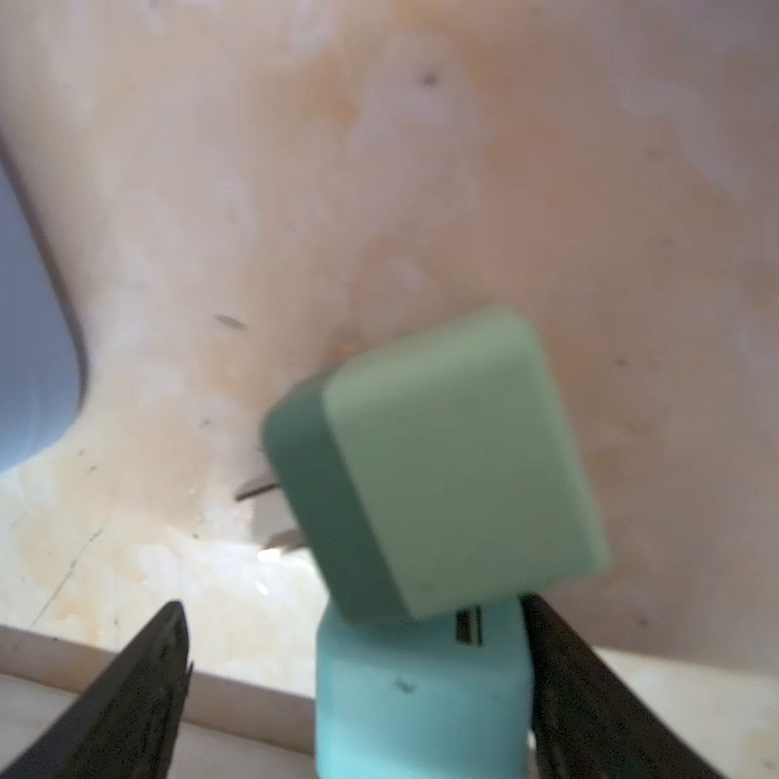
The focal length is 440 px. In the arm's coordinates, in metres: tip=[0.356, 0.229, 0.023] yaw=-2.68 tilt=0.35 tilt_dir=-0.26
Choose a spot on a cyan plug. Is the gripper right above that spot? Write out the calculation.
Cyan plug: pixel (421, 696)
Where the gripper would land: (341, 629)
Gap right in the image: about 0.017 m
Gap up in the image: about 0.006 m (measured in the arm's xy plane; from this camera angle, the point appears below the landing spot)
Image right, in the arm's axes = (cos(yaw), sin(yaw)) = (cos(-2.68), sin(-2.68)) = (-0.895, -0.445)
Image up, in the arm's axes = (-sin(yaw), cos(yaw)) = (0.445, -0.895)
Move = gap right * image right + gap up * image up = 0.017 * (-0.895, -0.445) + 0.006 * (0.445, -0.895) = (-0.013, -0.013) m
Goal = tip + move = (0.356, 0.229) + (-0.013, -0.013) = (0.343, 0.216) m
Distance to move = sqrt((-0.013)^2 + (-0.013)^2) = 0.018 m
Lined up (within 0.02 m)? 0.018 < 0.02, so yes
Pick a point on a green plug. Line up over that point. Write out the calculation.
Green plug: pixel (444, 465)
Where the gripper would land: (341, 629)
Gap right in the image: about 0.019 m
Gap up in the image: about 0.045 m
Image right, in the arm's axes = (cos(yaw), sin(yaw)) = (cos(-2.68), sin(-2.68)) = (-0.895, -0.445)
Image up, in the arm's axes = (-sin(yaw), cos(yaw)) = (0.445, -0.895)
Move = gap right * image right + gap up * image up = 0.019 * (-0.895, -0.445) + 0.045 * (0.445, -0.895) = (0.003, -0.049) m
Goal = tip + move = (0.356, 0.229) + (0.003, -0.049) = (0.359, 0.180) m
Distance to move = sqrt(0.003^2 + (-0.049)^2) = 0.049 m
Lined up to begin with (within 0.02 m)? 0.049 >= 0.02, so no
